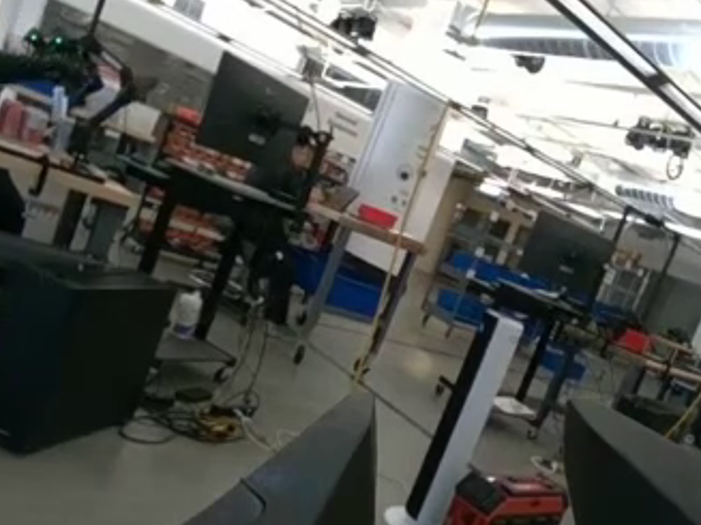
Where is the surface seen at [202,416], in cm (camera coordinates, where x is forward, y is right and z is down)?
(250.2, -52.3, 55.4)

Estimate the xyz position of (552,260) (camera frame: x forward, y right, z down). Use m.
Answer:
(3.484, 1.032, -0.010)

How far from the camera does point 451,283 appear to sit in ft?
16.731

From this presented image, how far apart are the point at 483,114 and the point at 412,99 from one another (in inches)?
34.16

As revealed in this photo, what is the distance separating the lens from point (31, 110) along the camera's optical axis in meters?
2.270

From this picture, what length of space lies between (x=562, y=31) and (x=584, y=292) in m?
1.638

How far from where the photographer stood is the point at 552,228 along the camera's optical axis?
3482 millimetres

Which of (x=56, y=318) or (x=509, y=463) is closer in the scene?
(x=56, y=318)

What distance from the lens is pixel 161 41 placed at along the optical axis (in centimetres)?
453.5

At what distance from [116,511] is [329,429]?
1.962 metres

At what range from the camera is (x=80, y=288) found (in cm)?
198.1

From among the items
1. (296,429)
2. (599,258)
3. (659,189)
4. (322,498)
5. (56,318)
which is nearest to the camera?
(322,498)

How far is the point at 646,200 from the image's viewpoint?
4.729 meters

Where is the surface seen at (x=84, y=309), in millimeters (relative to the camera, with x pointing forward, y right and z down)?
(2003, -739, 135)

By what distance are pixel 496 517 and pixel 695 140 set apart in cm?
362.7

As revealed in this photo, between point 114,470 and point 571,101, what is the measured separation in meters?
3.941

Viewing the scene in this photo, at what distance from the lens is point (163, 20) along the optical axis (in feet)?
14.823

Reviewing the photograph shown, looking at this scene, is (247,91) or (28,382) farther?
(247,91)

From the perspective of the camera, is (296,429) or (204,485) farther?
(296,429)

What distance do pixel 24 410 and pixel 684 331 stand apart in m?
4.047

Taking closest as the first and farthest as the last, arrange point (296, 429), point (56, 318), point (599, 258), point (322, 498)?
point (322, 498), point (56, 318), point (296, 429), point (599, 258)

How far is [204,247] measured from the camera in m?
3.584

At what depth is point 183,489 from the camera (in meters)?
2.057
